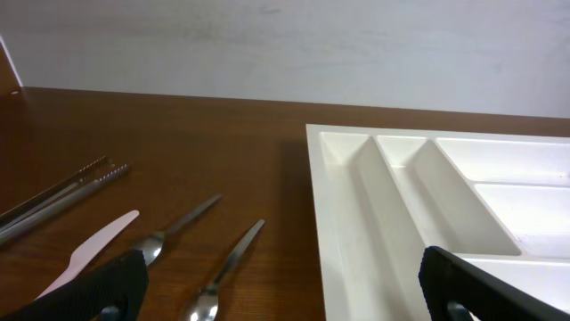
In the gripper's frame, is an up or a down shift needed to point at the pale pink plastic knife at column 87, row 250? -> Down.
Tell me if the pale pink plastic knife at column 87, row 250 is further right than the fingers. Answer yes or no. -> No.
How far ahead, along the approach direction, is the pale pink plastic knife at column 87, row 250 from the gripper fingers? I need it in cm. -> About 13.8 centimeters.
